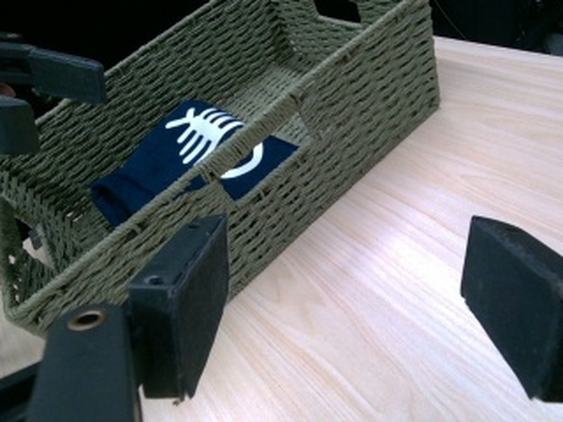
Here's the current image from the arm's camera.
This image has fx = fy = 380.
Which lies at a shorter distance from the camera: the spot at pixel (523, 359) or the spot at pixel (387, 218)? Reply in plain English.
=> The spot at pixel (523, 359) sits closer.
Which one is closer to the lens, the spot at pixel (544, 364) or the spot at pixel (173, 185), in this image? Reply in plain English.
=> The spot at pixel (544, 364) is closest.
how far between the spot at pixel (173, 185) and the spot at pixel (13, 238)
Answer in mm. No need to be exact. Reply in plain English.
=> Estimated: 150 millimeters.
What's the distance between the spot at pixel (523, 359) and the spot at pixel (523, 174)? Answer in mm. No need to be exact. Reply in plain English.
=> Roughly 275 millimeters.
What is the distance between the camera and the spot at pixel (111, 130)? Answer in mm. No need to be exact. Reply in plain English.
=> About 461 millimeters from the camera.
